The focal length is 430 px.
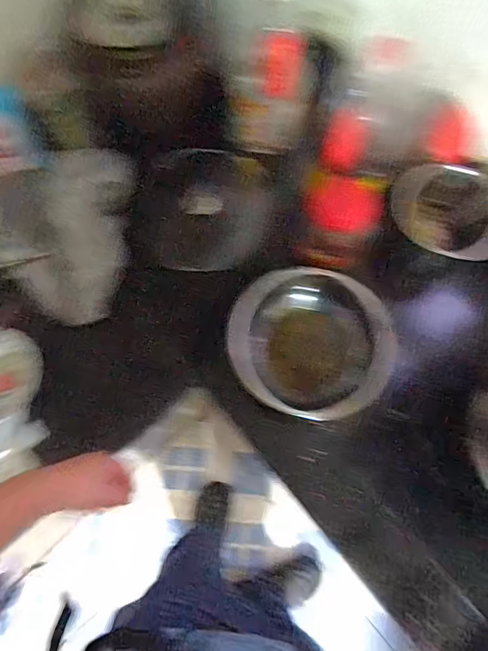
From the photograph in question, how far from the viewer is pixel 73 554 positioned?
1.193 metres

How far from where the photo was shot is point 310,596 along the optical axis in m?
1.176

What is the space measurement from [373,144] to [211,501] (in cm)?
108.0

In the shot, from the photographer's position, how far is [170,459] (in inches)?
53.17

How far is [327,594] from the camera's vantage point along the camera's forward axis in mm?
1197

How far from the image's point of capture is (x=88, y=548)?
124.3 cm

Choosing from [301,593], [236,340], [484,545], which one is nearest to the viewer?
[236,340]

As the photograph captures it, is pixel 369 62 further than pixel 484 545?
No

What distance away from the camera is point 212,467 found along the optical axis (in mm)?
1331

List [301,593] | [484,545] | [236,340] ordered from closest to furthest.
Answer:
1. [236,340]
2. [484,545]
3. [301,593]

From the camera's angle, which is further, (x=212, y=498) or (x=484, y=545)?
(x=212, y=498)

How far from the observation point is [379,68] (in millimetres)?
666

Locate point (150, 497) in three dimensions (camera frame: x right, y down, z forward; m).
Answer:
(-0.289, 0.534, 1.324)

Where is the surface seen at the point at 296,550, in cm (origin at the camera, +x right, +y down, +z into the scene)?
(15.3, 65.4, 124.4)

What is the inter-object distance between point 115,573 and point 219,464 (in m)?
0.419

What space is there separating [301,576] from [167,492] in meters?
0.460

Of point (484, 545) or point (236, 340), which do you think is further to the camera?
point (484, 545)

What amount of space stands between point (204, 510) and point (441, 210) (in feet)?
3.488

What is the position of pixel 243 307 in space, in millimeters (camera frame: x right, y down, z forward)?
(-1, -26, 625)

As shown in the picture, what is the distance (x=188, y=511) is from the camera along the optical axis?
130.4 centimetres

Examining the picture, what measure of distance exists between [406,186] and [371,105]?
129 millimetres

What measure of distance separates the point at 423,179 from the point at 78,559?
126.8 cm

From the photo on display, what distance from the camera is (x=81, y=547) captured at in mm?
1232
